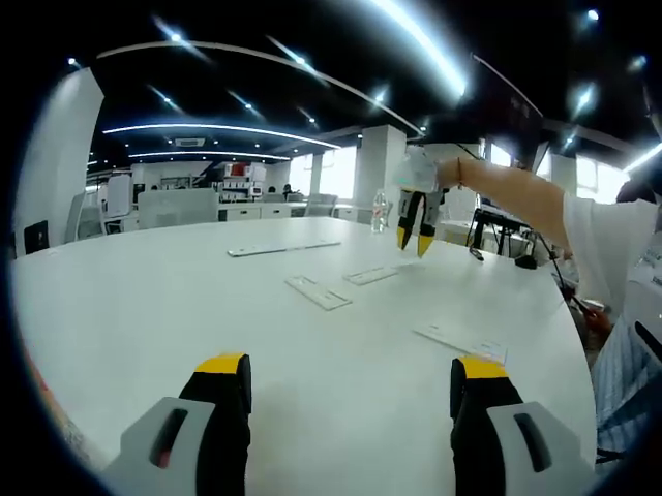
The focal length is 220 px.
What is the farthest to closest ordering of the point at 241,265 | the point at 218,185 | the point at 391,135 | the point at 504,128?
1. the point at 218,185
2. the point at 391,135
3. the point at 504,128
4. the point at 241,265

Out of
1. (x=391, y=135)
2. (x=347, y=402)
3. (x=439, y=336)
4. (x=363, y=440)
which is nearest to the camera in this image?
(x=363, y=440)

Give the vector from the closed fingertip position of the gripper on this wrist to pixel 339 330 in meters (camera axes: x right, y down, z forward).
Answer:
(-0.003, 0.025, 0.087)

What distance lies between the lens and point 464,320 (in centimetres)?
23.6

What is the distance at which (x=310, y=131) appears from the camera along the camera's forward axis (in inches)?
189.93

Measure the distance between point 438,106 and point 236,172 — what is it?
17.143ft

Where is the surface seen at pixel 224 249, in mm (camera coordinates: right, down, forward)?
(-274, -13, 444)

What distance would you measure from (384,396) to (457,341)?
0.112 m

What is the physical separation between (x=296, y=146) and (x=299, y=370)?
21.306 ft

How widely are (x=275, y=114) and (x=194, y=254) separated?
15.077 feet

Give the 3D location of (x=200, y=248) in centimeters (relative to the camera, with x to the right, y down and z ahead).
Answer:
(-34.2, -1.6, 43.3)

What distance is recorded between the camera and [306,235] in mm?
687

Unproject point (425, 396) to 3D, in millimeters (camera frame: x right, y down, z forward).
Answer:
(59, 103, 128)

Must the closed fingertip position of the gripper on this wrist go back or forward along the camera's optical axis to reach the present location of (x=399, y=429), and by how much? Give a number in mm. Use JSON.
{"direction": "back", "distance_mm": 23}

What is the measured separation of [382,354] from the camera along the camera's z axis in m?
0.177

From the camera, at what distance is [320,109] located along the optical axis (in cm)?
358.8

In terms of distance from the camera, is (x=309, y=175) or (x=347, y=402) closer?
(x=347, y=402)

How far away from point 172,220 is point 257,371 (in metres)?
1.101

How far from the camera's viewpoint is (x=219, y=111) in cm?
313.6

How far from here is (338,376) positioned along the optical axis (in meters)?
0.148

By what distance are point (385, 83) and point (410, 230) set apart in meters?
3.258

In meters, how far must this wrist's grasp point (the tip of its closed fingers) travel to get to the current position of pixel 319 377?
0.049

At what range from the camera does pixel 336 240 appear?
64.5 centimetres

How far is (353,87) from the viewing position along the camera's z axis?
2.470 m

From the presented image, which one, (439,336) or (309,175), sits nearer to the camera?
(439,336)

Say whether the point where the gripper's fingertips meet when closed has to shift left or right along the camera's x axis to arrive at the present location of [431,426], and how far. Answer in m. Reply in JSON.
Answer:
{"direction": "right", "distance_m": 0.058}
